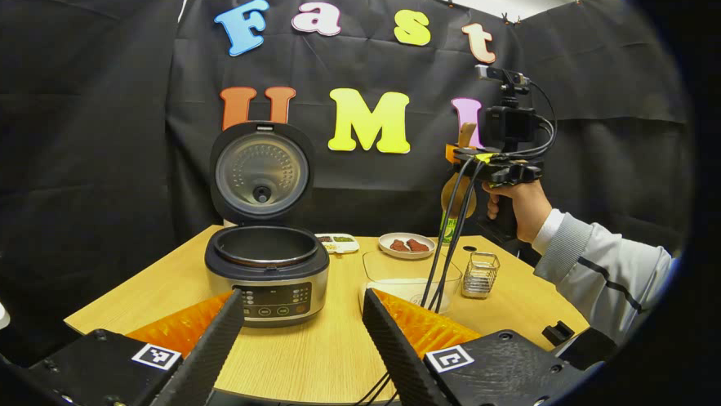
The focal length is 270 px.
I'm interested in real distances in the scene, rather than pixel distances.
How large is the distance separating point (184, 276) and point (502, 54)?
5.301 ft

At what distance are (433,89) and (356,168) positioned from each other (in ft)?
1.72

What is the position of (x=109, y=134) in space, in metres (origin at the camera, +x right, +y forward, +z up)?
(-0.835, 0.542, 0.247)

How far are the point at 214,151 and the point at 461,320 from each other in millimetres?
636

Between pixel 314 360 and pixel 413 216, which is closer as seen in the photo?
pixel 314 360

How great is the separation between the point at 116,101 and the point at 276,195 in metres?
0.74

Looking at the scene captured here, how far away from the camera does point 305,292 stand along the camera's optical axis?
39.3 cm

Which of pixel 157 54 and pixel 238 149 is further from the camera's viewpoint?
pixel 157 54

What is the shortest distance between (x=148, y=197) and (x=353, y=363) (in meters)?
0.96

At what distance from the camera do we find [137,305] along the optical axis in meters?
0.32

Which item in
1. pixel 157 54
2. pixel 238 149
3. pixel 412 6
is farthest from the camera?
pixel 412 6

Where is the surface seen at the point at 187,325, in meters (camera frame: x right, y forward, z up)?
(-0.077, 0.091, -0.070)

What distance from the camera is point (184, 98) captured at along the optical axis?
31.19 inches

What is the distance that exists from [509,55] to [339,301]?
55.33 inches

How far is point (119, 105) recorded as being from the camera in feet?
1.80

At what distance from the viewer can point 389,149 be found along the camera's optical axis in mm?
1028

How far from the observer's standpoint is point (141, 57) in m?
0.57

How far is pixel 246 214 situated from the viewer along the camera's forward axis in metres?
0.52

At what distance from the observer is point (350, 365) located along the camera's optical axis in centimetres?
32.8

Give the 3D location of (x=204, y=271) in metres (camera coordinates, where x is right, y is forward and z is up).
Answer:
(-0.372, 0.539, -0.204)

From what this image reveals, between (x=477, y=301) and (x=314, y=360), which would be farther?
(x=477, y=301)

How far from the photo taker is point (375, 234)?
1082mm

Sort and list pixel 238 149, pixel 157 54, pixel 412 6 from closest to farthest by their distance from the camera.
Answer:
pixel 238 149 → pixel 157 54 → pixel 412 6
